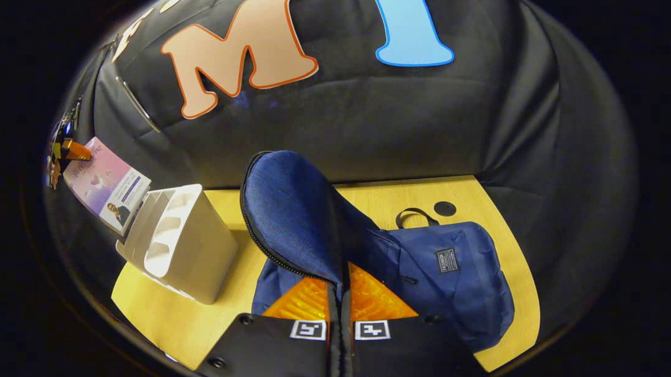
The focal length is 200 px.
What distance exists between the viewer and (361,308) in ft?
0.286

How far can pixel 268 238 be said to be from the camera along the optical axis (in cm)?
10.5

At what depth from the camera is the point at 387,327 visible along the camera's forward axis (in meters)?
0.064

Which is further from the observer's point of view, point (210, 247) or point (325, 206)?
point (210, 247)

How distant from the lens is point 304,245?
0.359 ft

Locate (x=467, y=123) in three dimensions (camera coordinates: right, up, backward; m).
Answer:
(0.308, 0.172, -0.366)

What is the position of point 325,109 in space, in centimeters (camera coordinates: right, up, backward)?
(-2.1, 18.5, -37.9)

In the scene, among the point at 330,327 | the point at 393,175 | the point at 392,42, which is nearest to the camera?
the point at 330,327

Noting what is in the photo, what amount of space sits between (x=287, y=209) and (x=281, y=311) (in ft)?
0.223

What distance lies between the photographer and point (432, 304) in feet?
0.695

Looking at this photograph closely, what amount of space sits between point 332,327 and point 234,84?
1.552ft

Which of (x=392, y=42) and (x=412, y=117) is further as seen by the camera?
(x=412, y=117)

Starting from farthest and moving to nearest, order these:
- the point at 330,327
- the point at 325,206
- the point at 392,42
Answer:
the point at 392,42
the point at 325,206
the point at 330,327

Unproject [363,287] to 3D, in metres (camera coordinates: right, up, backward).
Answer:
(0.016, -0.069, -0.107)

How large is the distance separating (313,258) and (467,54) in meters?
0.477

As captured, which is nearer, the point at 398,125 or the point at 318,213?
the point at 318,213

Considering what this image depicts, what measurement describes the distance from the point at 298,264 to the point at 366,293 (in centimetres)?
4.5

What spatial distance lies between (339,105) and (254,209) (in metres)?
0.336

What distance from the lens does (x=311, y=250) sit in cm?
11.0

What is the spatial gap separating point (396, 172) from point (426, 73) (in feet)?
0.950

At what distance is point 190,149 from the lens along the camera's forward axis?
47.6 centimetres

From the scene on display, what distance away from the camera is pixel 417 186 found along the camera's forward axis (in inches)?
19.69

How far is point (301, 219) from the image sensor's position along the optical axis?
0.119 metres
